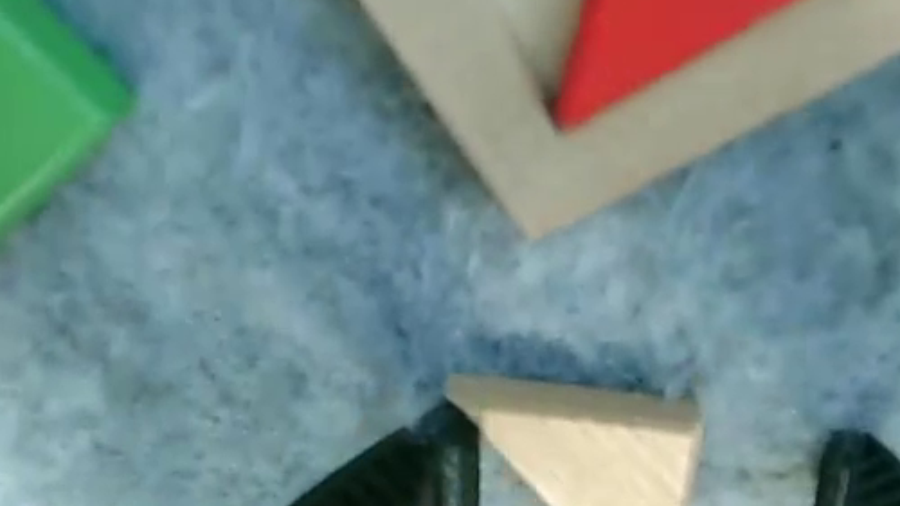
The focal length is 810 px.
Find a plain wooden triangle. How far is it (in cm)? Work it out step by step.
Position in the image: (602, 465)
Endpoints: (548, 505), (664, 398)
Apparent size = √((664 − 548)² + (505 − 398)²) = 158 px
Actual size ≈ 2.1 cm
Distance from the camera = focal length × actual size ÷ apparent size = 810 × 2.1 ÷ 158 = 10.8 cm
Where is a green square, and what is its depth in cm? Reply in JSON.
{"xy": [6, 137], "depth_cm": 9.2}
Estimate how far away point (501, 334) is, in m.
0.109
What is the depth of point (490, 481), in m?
0.123
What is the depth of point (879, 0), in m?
0.076
